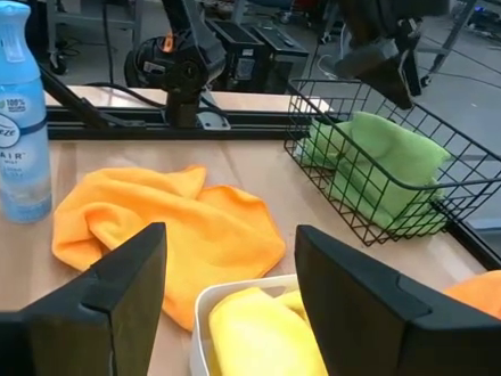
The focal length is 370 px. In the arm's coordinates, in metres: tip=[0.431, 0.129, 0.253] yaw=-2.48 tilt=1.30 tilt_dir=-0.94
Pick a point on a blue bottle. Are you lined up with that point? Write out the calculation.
Blue bottle: at (10, 109)
Where the gripper would land, going straight down: below the image
Error right in the image ~ -0.176 m
Error up in the image ~ 0.230 m
Image right, in the arm's axes = (cos(yaw), sin(yaw)) = (cos(-2.48), sin(-2.48)) = (-0.789, -0.614)
Image up, in the arm's axes = (-sin(yaw), cos(yaw)) = (0.614, -0.789)
Move = error right * image right + error up * image up = -0.176 * (-0.789, -0.614) + 0.230 * (0.614, -0.789) = (0.280, -0.073) m
New position = tip + move = (0.431, 0.129) + (0.280, -0.073) = (0.711, 0.056) m
Distance to move = sqrt(0.280**2 + (-0.073)**2) = 0.289 m
Lined up (within 0.02 m)? 0.289 >= 0.02, so no
